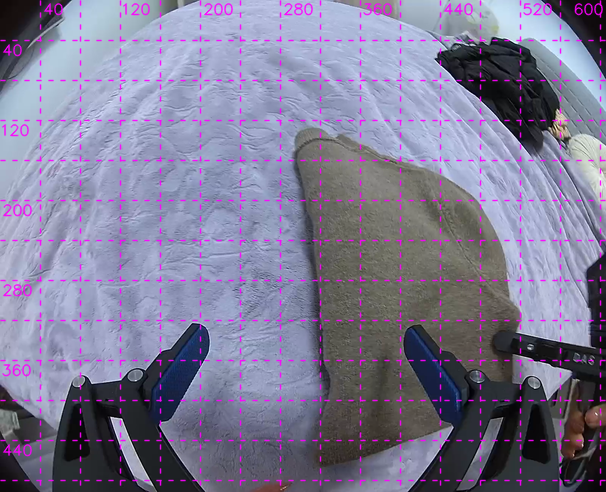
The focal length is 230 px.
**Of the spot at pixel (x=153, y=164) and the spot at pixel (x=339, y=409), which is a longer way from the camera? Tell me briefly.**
The more distant is the spot at pixel (x=153, y=164).

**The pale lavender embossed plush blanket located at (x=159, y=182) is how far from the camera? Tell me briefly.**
21.3 centimetres.

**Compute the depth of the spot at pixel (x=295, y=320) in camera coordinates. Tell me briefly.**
That's 19.8 centimetres.

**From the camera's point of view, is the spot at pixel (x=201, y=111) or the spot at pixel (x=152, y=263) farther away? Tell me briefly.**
The spot at pixel (x=201, y=111) is the farther one.

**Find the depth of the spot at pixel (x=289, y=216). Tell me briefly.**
Somewhere near 22.0 centimetres.

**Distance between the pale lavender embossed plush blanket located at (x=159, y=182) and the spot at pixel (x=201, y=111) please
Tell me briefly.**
That's roughly 11.7 centimetres.

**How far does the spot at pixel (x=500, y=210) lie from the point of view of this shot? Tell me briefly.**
Roughly 30.0 centimetres.

